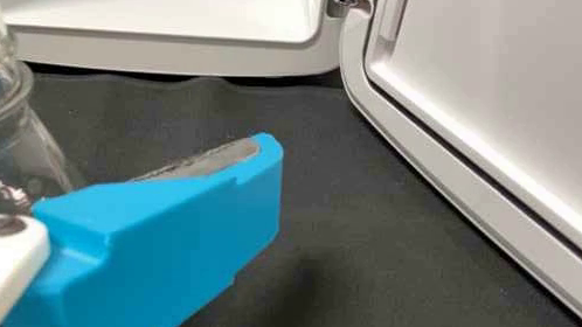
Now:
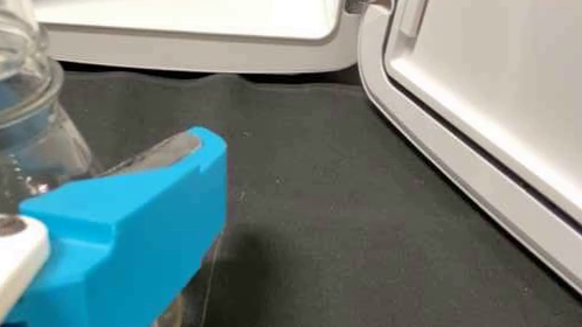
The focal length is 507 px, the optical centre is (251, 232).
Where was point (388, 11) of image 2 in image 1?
[368, 15]
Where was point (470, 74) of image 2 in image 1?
[447, 77]
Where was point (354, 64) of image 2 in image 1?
[336, 68]
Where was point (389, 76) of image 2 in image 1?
[370, 80]
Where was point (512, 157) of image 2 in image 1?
[487, 159]
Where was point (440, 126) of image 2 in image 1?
[418, 129]
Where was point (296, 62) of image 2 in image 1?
[279, 65]
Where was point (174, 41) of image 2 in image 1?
[157, 44]
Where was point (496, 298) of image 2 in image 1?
[471, 299]
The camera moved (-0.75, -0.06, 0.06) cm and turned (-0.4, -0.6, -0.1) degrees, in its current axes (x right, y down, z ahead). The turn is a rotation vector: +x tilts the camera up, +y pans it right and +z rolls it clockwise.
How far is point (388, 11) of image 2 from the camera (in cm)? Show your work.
Match in image 1: (368, 15)
Lens distortion: small
Corrected for the turn = (368, 15) rotated by (0.4, 0.6, 0.1) degrees = (374, 10)
Disparity in x = 374 − 388 = -14 px
Pixels from centre = 374 − 251 = 123 px
Depth = (focal length × move right − pixels from centre × move ahead) ÷ disparity = (507 × (-0.75) − 123 × 0.06) ÷ (-14) = (-380.25 − 7.38) ÷ (-14) = -387.63 ÷ (-14) = 27.7 cm
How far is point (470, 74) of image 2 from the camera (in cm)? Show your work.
Match in image 1: (447, 77)
Lens distortion: small
Corrected for the turn = (447, 77) rotated by (0.4, 0.6, 0.1) degrees = (454, 73)
Disparity in x = 454 − 470 = -16 px
Pixels from centre = 454 − 251 = 203 px
Depth = (focal length × move right − pixels from centre × move ahead) ÷ disparity = (507 × (-0.75) − 203 × 0.06) ÷ (-16) = (-380.25 − 12.18) ÷ (-16) = -392.43 ÷ (-16) = 24.5 cm
